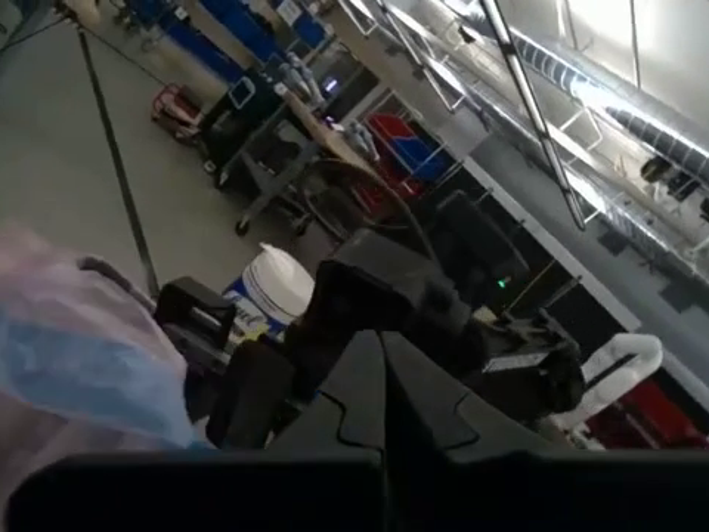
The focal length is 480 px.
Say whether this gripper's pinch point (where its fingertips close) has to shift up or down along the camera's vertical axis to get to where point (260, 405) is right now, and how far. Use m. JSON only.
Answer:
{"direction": "down", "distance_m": 0.038}

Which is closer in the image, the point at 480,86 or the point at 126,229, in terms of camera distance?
the point at 126,229

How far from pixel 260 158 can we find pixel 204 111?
722 mm

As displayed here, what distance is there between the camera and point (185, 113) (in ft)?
13.15

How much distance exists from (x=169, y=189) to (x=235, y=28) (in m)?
2.64

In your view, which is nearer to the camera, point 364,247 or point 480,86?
point 364,247

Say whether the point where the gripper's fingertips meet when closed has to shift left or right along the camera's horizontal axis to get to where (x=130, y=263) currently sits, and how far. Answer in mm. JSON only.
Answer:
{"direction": "left", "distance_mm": 1117}

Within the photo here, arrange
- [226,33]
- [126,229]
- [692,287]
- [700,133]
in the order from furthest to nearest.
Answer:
[226,33] > [692,287] > [700,133] > [126,229]

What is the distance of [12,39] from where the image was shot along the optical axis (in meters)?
2.23

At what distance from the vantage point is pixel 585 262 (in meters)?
4.58

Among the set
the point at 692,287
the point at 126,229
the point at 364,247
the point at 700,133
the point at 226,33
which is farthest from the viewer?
the point at 226,33

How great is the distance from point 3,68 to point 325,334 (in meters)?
2.91

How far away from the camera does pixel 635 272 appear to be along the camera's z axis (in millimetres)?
4424

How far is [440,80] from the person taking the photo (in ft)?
17.42

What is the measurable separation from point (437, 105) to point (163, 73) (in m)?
2.91

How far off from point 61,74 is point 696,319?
5.36 metres

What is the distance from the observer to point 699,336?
410.6 centimetres

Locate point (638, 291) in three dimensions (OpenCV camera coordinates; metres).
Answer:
(2.573, 0.236, 4.365)

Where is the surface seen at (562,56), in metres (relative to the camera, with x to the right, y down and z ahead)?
(1.820, -1.836, 4.233)

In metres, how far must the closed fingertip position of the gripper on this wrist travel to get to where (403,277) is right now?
0.11

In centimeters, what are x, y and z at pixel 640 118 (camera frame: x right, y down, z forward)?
(224.5, -115.5, 379.4)

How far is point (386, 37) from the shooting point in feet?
17.67

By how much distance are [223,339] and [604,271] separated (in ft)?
16.05

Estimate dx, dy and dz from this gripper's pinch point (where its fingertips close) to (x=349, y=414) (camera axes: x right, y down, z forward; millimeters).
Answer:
(-8, 1, -43)

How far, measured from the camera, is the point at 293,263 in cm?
69.6

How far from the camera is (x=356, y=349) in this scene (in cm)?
9.4

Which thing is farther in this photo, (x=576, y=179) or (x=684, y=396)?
(x=576, y=179)
